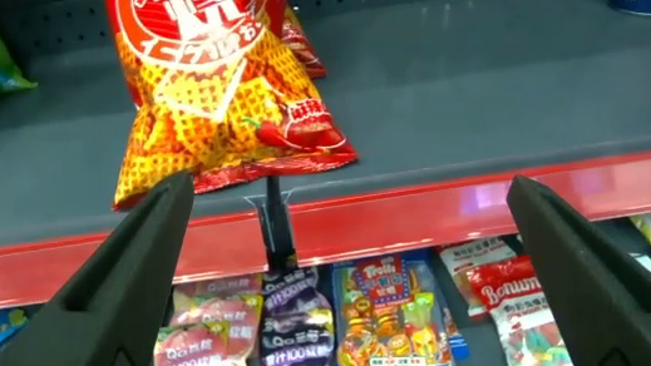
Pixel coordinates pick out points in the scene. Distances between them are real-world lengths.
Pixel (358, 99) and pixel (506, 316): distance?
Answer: Straight line: 39.9 cm.
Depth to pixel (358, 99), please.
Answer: About 31.1 cm from the camera.
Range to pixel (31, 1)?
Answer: Somewhere near 41.5 cm.
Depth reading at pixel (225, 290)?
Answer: Roughly 61.6 cm.
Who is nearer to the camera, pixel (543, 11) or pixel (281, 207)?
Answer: Closer: pixel (281, 207)
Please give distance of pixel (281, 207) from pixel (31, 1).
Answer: I get 37.2 cm.
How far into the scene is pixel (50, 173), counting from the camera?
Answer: Roughly 28.6 cm.
